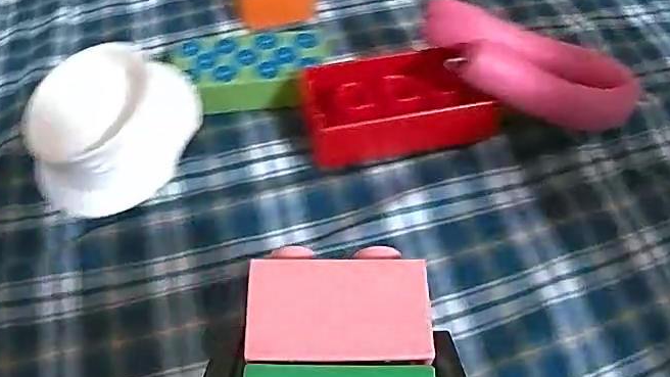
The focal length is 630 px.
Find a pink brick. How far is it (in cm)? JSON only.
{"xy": [337, 323], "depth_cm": 10.5}
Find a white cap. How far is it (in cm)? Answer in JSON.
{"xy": [108, 128], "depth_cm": 19.8}
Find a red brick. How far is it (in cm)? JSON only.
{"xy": [396, 107], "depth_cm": 21.1}
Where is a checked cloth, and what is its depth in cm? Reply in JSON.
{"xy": [584, 308], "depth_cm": 18.1}
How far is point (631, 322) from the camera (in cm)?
17.7
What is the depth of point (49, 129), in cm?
19.9
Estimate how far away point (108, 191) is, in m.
0.198
